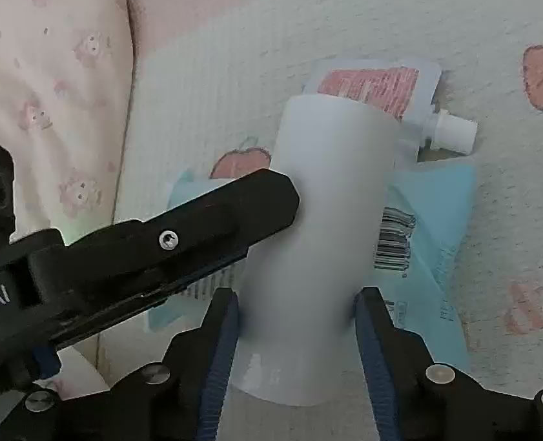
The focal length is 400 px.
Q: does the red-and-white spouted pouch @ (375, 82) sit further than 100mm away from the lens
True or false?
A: true
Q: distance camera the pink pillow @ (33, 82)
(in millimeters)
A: 323mm
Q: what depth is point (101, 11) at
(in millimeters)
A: 315mm
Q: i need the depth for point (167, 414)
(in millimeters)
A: 73mm
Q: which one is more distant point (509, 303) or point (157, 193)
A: point (157, 193)
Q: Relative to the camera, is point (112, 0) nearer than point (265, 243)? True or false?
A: false
